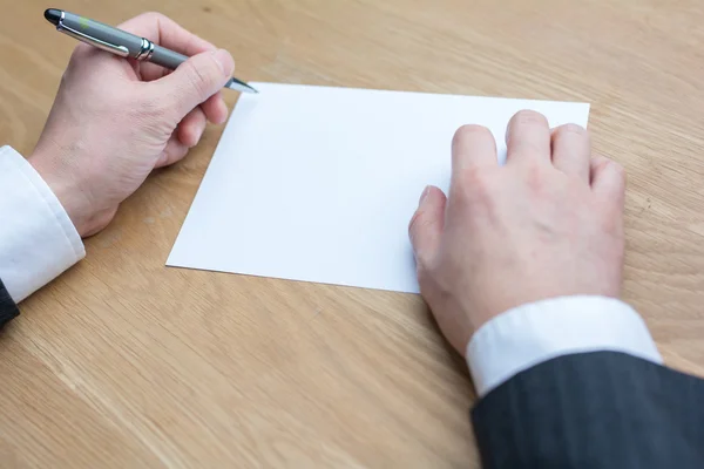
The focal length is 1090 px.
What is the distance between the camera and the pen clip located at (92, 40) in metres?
0.62 m
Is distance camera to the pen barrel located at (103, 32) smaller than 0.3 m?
no
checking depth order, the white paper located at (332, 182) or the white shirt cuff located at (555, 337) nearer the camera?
the white shirt cuff
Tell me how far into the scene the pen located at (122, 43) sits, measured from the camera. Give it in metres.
0.62 m
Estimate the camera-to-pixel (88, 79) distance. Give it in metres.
0.62 m
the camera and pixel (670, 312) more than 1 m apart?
no
